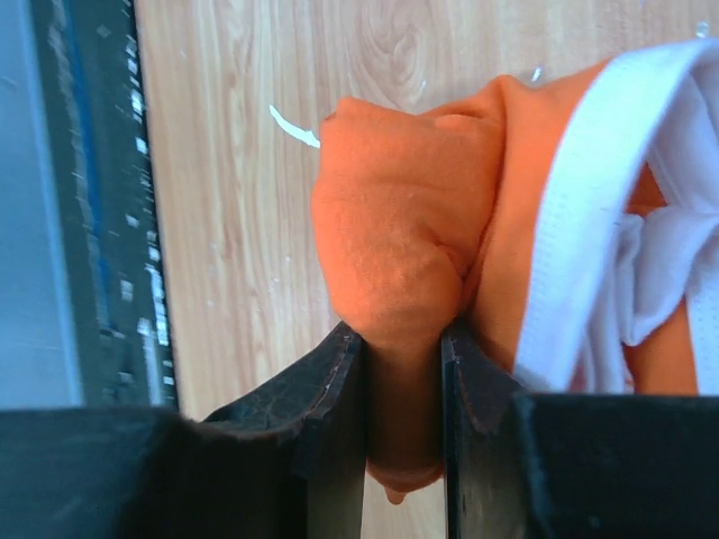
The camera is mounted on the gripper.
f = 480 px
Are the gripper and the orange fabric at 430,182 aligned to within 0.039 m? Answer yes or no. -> no
